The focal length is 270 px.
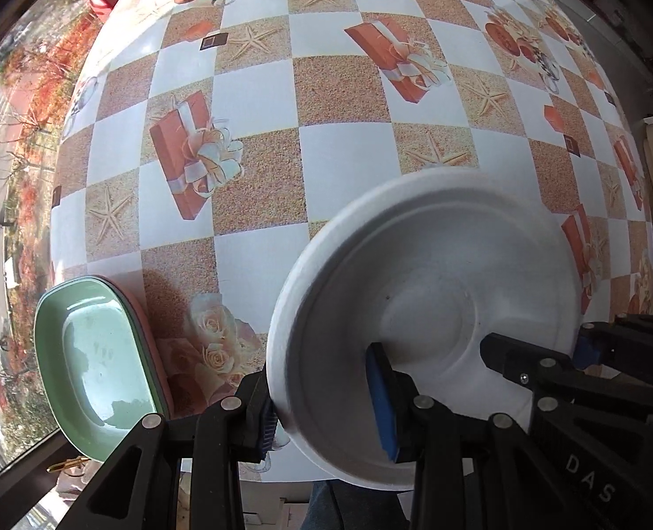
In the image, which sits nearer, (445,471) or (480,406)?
(445,471)

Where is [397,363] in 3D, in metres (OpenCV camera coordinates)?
(0.035, 0.048, 0.124)

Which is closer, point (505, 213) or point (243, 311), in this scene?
point (505, 213)

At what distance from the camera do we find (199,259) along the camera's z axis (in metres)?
0.167

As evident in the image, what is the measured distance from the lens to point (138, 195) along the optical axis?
165 mm

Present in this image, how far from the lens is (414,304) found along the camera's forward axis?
4.75 inches

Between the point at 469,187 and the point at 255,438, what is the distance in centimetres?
10.0

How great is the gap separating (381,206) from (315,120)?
0.400 feet

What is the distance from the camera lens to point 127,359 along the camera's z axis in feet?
0.528

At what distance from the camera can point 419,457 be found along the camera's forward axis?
6.0 cm

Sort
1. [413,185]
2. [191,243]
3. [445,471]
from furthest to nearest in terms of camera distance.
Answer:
[191,243] → [413,185] → [445,471]

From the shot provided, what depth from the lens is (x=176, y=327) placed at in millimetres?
167

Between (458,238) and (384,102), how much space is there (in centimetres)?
12.6

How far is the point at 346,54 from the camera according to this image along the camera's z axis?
0.548 ft

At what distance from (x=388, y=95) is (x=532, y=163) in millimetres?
134

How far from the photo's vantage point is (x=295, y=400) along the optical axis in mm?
88

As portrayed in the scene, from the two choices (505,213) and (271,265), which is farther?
(271,265)

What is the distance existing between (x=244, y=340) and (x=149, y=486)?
13.1 cm

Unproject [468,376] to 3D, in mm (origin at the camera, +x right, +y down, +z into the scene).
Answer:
(73, 56, 118)

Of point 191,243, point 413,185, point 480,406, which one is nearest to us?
point 413,185

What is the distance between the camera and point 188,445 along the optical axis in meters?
0.060

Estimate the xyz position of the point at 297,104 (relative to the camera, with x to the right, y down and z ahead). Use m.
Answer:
(-0.020, -0.113, 0.167)

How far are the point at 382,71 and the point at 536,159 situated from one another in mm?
149
